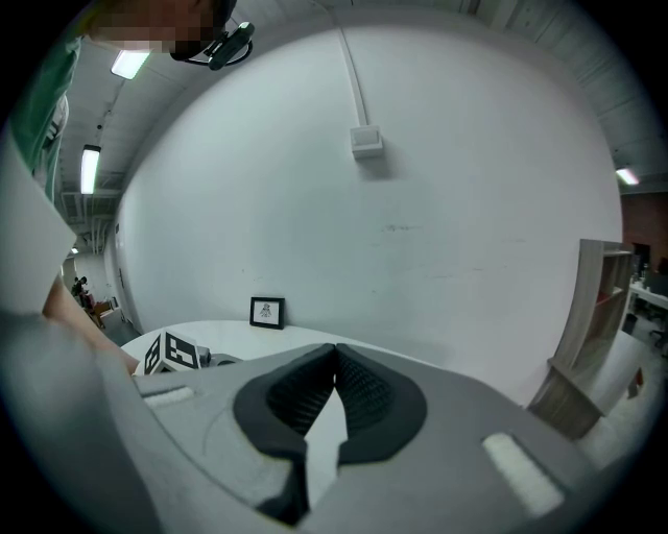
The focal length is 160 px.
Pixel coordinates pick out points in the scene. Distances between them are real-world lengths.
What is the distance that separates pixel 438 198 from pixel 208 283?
1027 millimetres

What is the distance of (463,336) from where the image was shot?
432mm

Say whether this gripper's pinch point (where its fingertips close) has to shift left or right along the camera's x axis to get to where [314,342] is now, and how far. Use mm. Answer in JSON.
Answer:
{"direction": "left", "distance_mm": 56}

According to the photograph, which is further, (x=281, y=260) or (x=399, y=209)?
(x=281, y=260)

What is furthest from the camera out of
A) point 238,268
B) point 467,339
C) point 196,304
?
point 196,304

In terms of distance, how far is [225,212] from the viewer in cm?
57.6

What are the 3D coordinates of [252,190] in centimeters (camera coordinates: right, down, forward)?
(-31.8, -29.3, 53.0)

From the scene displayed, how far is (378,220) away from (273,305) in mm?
472

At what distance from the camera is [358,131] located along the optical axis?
371 mm

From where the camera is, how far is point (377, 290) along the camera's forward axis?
479 mm

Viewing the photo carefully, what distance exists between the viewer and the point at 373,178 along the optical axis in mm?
430

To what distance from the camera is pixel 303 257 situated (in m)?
0.521

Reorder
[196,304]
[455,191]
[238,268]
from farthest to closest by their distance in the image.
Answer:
[196,304] > [238,268] > [455,191]

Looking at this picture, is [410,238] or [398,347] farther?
[398,347]

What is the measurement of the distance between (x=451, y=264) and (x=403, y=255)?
15.6 centimetres

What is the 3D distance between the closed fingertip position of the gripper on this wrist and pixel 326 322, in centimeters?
45.4

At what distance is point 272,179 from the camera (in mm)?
504

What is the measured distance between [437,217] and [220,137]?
98.8cm

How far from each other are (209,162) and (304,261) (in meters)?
0.713

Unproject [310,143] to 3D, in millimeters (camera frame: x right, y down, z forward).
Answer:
(-83, -419, 452)

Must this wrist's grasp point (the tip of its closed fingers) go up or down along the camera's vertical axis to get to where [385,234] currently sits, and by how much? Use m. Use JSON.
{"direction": "up", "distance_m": 0.149}

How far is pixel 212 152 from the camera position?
55.3cm

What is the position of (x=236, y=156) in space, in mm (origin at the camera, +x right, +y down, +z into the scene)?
(-419, -466, 525)

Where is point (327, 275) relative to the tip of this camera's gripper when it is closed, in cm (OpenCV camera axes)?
(-1.8, -2.2, 40.4)

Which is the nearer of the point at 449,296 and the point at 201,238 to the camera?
the point at 449,296

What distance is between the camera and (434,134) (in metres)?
0.359

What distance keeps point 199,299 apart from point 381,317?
933mm
